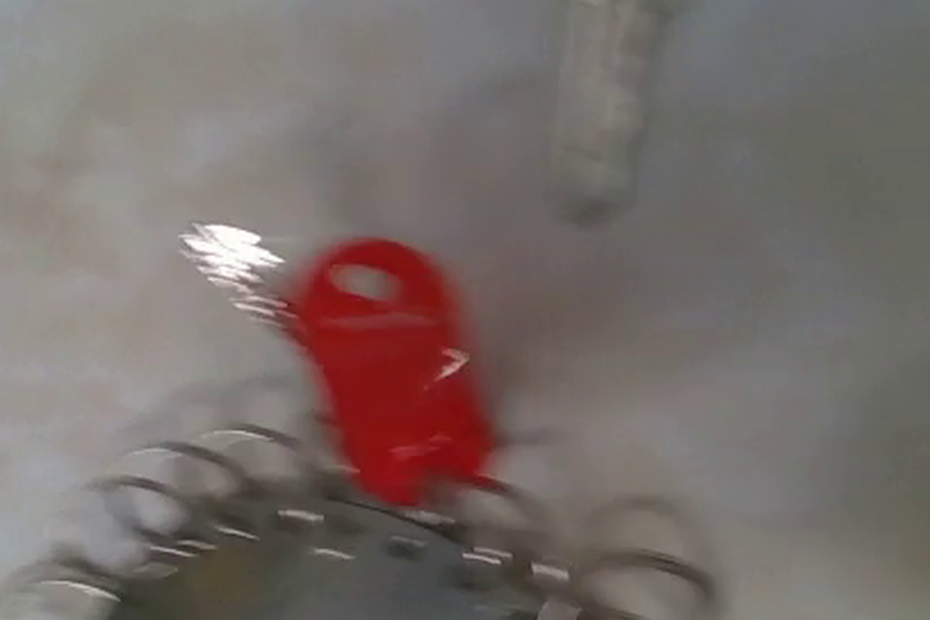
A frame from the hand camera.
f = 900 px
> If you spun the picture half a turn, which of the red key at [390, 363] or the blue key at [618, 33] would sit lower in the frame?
The blue key
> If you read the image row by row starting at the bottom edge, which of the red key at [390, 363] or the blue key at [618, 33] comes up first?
The red key
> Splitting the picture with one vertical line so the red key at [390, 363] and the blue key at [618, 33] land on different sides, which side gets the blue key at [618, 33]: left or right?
Right
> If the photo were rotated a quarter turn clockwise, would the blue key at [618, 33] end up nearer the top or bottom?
Bottom
